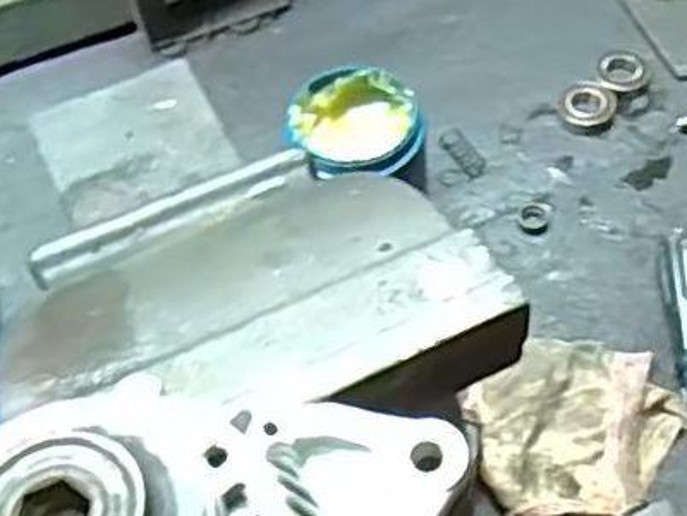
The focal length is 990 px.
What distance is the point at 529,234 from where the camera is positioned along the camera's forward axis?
703mm

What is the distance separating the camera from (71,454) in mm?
257

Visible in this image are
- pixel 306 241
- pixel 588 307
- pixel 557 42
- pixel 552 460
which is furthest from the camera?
pixel 557 42

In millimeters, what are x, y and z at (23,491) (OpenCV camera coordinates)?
(-78, 58, 253)

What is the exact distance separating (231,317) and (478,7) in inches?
20.21

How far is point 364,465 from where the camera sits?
31.2 centimetres

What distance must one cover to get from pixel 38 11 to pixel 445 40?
316 millimetres

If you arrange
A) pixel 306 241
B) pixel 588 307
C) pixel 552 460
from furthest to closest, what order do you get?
1. pixel 588 307
2. pixel 552 460
3. pixel 306 241

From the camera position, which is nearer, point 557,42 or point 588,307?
point 588,307

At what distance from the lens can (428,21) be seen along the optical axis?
0.823m

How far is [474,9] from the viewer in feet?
2.708

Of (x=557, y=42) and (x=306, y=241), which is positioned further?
(x=557, y=42)

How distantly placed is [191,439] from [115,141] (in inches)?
13.00

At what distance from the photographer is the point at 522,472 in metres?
0.576

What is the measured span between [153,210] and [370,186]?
12.6 cm

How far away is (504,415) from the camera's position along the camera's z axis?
59.2 centimetres

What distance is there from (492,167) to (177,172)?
26.0 cm

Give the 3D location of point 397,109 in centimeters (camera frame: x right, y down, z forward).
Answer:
(3.9, -9.9, 67.7)

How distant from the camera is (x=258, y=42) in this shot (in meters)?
0.834

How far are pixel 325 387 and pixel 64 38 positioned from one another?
1.846 feet

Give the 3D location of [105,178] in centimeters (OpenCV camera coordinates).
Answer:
(-12.9, -4.3, 58.1)

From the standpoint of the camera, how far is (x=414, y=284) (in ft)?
1.257

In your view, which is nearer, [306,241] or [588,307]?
[306,241]
